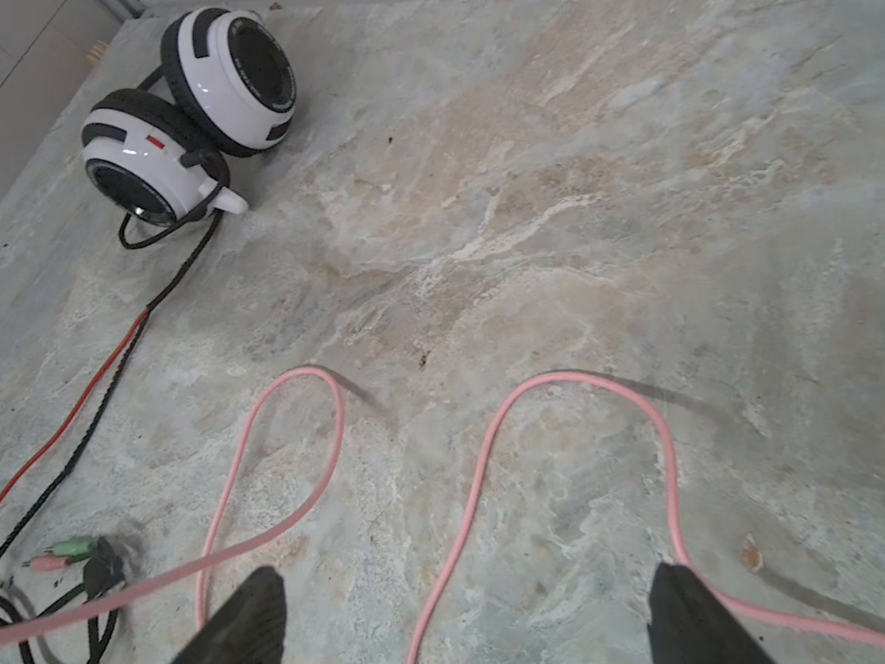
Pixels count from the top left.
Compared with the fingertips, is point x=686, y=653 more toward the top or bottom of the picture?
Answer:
Bottom.
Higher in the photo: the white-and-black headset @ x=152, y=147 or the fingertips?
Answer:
The white-and-black headset @ x=152, y=147.
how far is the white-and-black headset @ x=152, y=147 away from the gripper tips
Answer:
14.7 in.
